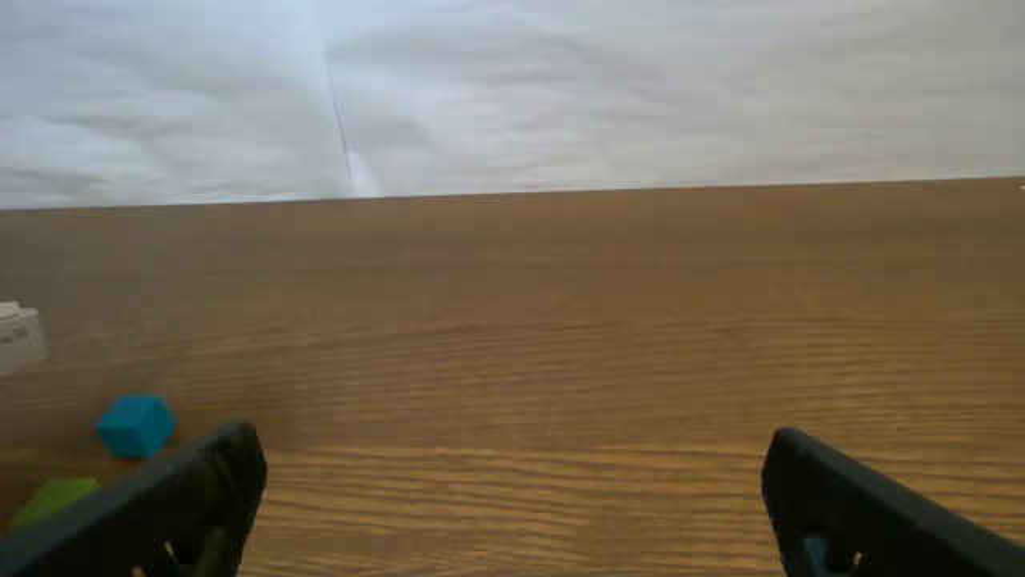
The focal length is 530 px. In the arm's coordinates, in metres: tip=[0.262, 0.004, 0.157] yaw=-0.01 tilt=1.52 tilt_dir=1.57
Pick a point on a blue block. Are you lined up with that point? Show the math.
Blue block: pixel (136, 423)
Going straight down, the gripper lands: below the picture
Error right in the picture ~ -0.235 m
Error up in the picture ~ 0.151 m
Picture right, in the arm's axes = (cos(yaw), sin(yaw)) = (cos(-0.01), sin(-0.01)) = (1.000, -0.010)
Picture up, in the arm's axes = (-sin(yaw), cos(yaw)) = (0.010, 1.000)
Move = error right * picture right + error up * picture up = -0.235 * (1.000, -0.010) + 0.151 * (0.010, 1.000) = (-0.233, 0.153) m
New position = tip + move = (0.262, 0.004) + (-0.233, 0.153) = (0.029, 0.157) m
Distance to move = sqrt((-0.233)**2 + 0.153**2) = 0.279 m
Lined up (within 0.02 m)? 0.279 >= 0.02, so no
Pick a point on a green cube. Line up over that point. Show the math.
Green cube: pixel (61, 491)
Going straight down, the gripper lands: below the picture
Error right in the picture ~ -0.239 m
Error up in the picture ~ 0.101 m
Picture right, in the arm's axes = (cos(yaw), sin(yaw)) = (cos(-0.01), sin(-0.01)) = (1.000, -0.010)
Picture up, in the arm's axes = (-sin(yaw), cos(yaw)) = (0.010, 1.000)
Move = error right * picture right + error up * picture up = -0.239 * (1.000, -0.010) + 0.101 * (0.010, 1.000) = (-0.238, 0.103) m
New position = tip + move = (0.262, 0.004) + (-0.238, 0.103) = (0.024, 0.107) m
Distance to move = sqrt((-0.238)**2 + 0.103**2) = 0.259 m
Lined up already (within 0.02 m)? 0.259 >= 0.02, so no
